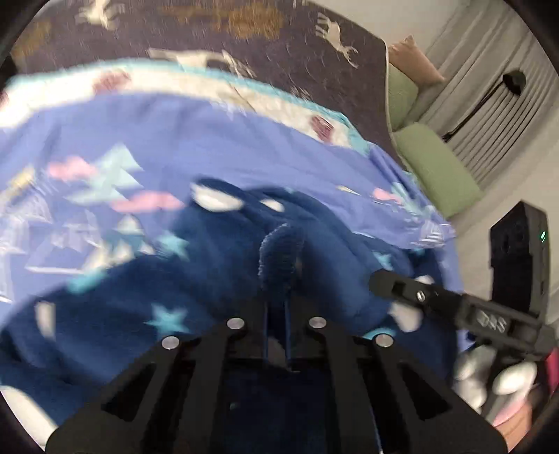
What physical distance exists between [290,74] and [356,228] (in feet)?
1.93

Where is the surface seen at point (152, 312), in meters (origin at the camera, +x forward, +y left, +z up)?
(0.106, 0.075, -0.051)

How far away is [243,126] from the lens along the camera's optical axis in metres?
0.38

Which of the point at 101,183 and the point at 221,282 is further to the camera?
the point at 101,183

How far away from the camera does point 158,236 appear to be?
174mm

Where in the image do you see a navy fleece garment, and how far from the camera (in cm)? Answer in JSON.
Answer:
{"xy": [217, 279], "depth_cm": 13.3}

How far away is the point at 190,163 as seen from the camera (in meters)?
0.32

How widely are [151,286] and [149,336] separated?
1.27 inches

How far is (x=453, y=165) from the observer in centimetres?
76.6

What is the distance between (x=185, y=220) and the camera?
0.539ft

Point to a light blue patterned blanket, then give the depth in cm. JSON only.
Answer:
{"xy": [245, 140], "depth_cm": 37.2}

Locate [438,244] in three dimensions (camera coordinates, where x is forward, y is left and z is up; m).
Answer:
(0.288, -0.274, -0.031)

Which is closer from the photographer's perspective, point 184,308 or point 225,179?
point 184,308

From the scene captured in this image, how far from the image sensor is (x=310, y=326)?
0.253 ft

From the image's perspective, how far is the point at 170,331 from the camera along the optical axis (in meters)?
0.10

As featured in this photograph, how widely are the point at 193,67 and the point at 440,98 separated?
1352 mm

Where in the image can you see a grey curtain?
(489, 105)

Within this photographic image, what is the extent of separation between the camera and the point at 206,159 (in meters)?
0.33

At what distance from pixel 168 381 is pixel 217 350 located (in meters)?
0.02
